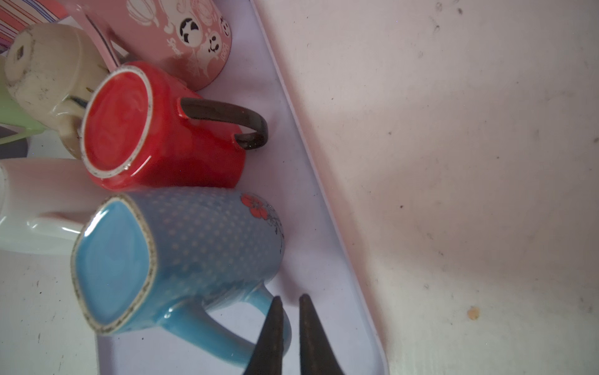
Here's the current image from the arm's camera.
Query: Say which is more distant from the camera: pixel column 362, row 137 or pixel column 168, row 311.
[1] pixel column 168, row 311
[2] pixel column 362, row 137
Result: [2]
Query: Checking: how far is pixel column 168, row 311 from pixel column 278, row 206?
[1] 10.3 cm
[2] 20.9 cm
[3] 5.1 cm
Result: [1]
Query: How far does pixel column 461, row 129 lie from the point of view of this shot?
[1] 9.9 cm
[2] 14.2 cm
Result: [2]
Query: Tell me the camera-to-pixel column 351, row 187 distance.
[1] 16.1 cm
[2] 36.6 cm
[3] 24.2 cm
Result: [1]
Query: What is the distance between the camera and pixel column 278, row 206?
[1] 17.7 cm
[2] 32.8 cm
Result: [1]
